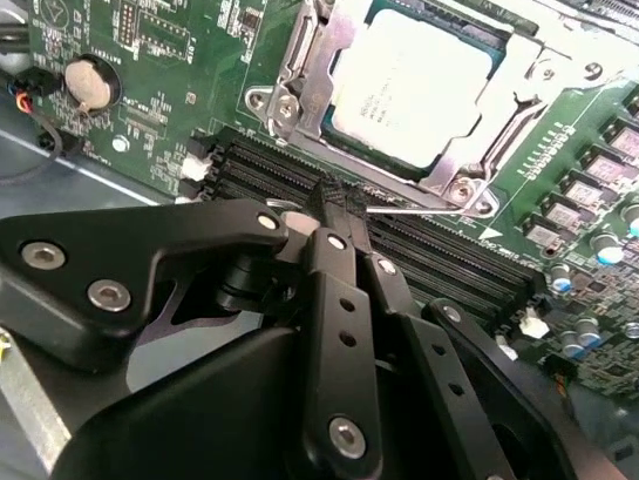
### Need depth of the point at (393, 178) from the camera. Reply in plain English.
Roughly 7.0 in.

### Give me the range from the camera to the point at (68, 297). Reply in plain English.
Depth: 2.6 in.

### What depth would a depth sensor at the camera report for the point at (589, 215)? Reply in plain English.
It's 6.7 in away.

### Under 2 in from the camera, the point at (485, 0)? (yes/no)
no

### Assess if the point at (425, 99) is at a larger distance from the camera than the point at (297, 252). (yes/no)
yes

